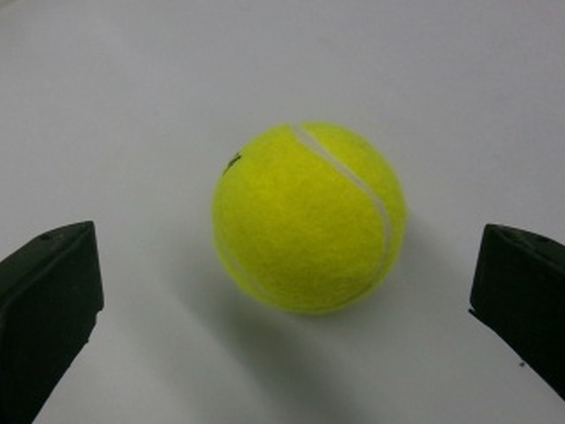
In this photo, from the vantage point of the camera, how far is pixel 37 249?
0.071m

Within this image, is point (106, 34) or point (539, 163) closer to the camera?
point (539, 163)

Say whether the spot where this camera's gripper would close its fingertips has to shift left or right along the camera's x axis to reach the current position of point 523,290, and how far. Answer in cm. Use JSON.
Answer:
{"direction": "right", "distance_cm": 4.8}

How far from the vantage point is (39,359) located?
61 mm

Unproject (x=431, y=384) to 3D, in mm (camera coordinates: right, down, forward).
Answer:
(55, 64, 146)

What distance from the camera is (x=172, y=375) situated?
0.468ft

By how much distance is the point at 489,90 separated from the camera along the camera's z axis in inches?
8.40

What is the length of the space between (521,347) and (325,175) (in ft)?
0.192

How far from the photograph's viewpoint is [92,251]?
0.266 feet

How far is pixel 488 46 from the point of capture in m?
0.229

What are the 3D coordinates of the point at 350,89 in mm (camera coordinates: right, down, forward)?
(36, -67, 211)

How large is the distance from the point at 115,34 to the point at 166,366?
0.643ft

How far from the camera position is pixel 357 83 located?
213 millimetres

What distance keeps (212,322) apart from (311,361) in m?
0.041

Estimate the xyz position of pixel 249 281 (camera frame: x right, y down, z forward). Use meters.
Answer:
(-0.011, 0.022, 0.121)

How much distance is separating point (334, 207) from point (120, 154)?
0.129 meters

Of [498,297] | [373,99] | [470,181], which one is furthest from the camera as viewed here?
[373,99]

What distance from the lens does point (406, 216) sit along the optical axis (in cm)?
17.7

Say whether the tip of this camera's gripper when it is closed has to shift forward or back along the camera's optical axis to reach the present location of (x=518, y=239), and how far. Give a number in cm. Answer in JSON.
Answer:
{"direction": "back", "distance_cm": 2.9}

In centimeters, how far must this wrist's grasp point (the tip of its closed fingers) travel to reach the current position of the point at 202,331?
6.4

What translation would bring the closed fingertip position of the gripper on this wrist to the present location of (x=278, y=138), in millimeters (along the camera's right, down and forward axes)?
(-2, -29, 5)

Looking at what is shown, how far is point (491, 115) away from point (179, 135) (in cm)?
16.1

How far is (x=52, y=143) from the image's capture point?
7.43 inches

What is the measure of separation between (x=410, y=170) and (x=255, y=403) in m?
0.125

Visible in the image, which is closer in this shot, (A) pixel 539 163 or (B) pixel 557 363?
(B) pixel 557 363

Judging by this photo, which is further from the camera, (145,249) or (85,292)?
(145,249)

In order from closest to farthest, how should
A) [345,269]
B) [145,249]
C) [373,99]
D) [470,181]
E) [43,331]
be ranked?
[43,331], [345,269], [145,249], [470,181], [373,99]
